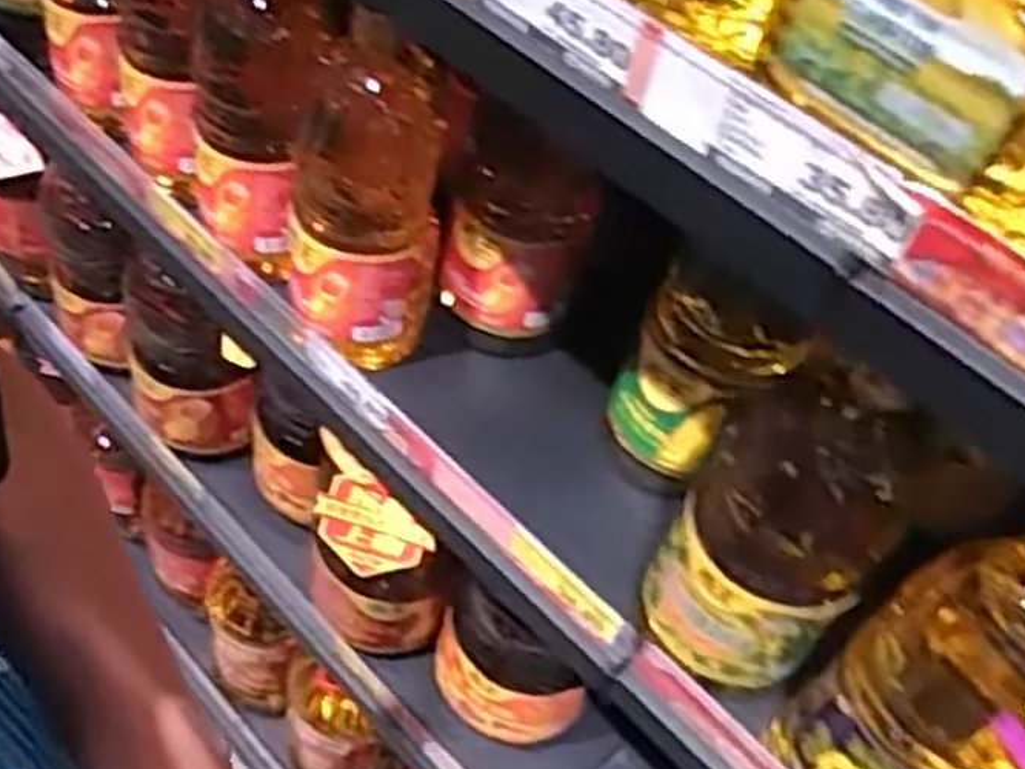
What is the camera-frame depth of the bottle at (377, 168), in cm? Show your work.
Edges: (377, 13), (356, 367)
Real size parallel to the image plane ≈ 25.2 cm
Size in pixels = √((377 − 356)² + (367 − 13)²) = 355 px
Focal length ≈ 1100 px
Distance = focal length × real size / size in pixels = 1100 × 25.2 / 355 = 78.1 cm
